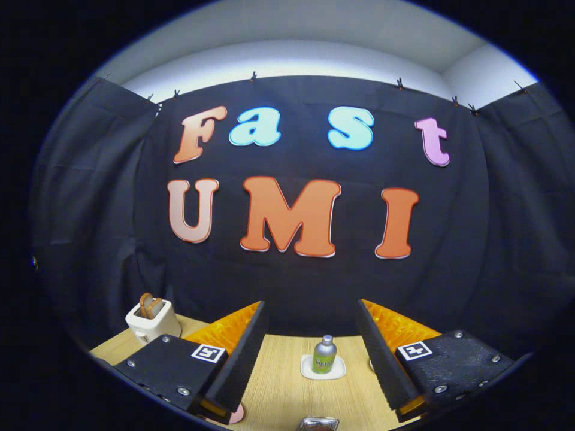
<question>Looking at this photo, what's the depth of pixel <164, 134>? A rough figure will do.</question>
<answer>82cm</answer>
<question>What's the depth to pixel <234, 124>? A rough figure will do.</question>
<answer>75cm</answer>
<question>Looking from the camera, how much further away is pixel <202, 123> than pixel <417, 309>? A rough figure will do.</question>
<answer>16cm</answer>
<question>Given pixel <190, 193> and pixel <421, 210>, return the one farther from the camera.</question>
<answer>pixel <190, 193></answer>
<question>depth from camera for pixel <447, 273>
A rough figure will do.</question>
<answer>59cm</answer>
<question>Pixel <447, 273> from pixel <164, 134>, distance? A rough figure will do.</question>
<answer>158cm</answer>
